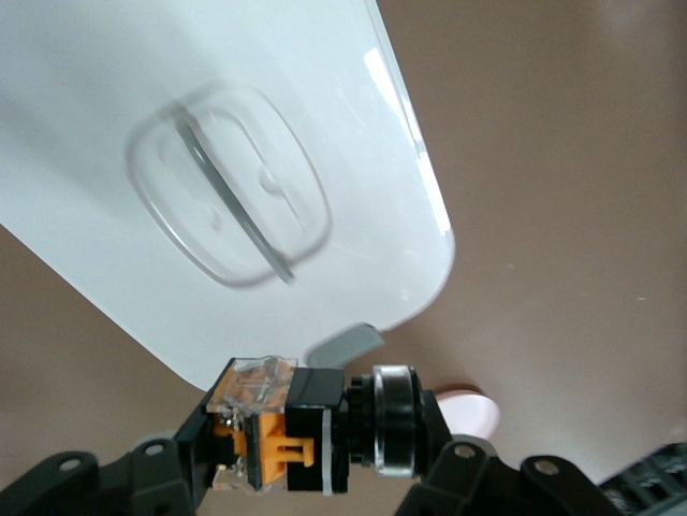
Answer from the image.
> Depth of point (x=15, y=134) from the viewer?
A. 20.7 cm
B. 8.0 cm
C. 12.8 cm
A
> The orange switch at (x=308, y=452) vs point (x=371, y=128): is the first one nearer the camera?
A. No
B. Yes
B
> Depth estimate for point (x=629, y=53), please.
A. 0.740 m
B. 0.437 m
B
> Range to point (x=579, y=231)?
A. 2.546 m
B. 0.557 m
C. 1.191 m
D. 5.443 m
B
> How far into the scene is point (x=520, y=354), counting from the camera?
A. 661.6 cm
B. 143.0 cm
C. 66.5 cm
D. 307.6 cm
C
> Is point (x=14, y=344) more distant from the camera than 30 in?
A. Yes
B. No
B
